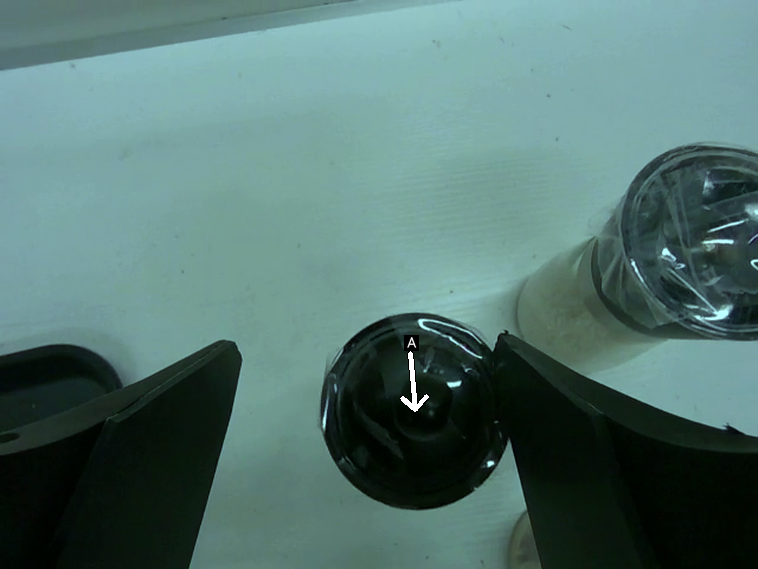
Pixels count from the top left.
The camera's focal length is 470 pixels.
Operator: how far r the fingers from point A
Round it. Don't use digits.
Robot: Three centimetres
